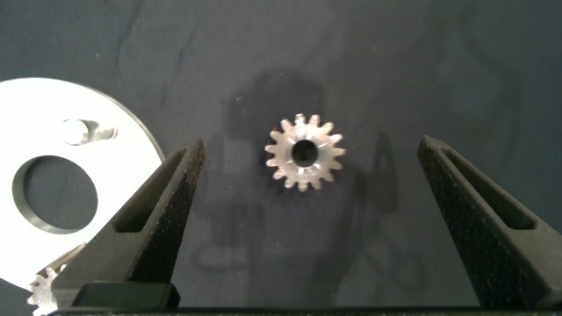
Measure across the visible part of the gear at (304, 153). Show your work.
Actual size ≈ 4.0 cm
Opposite edges: (270, 153), (344, 153)
Apparent size = 344 - 270 = 74 px
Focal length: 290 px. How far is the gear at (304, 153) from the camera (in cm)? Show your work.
Depth = focal length · actual size / apparent size = 290 · 4.0 / 74 = 15.7 cm
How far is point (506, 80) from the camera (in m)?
0.17
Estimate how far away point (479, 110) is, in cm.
17.4
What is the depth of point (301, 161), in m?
0.17
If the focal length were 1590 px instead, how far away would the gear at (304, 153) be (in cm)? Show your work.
Depth = focal length · actual size / apparent size = 1590 · 4.0 / 74 = 85.9 cm
